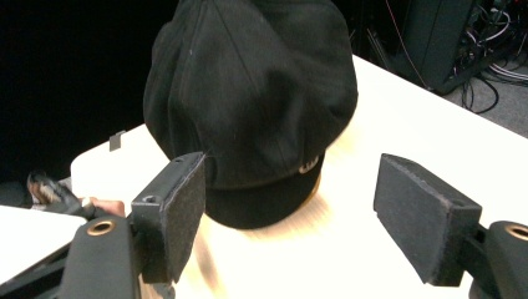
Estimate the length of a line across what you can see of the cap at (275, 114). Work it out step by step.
Physical size ≈ 18.8 cm
Opposite edges: (145, 114), (351, 114)
Size in the image = 351 - 145 = 206 px
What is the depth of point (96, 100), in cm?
107.9
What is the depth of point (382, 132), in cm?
41.3
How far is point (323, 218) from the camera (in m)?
0.341
